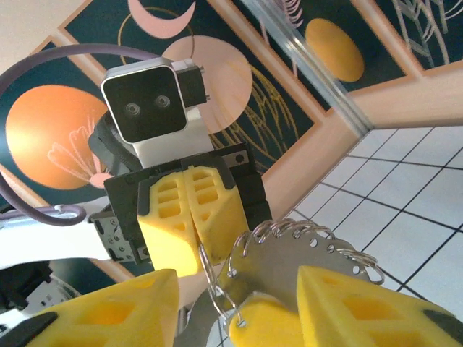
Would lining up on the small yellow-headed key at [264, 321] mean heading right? Yep.
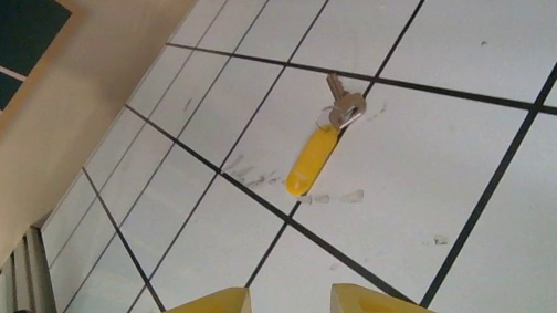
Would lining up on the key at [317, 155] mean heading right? Yep.
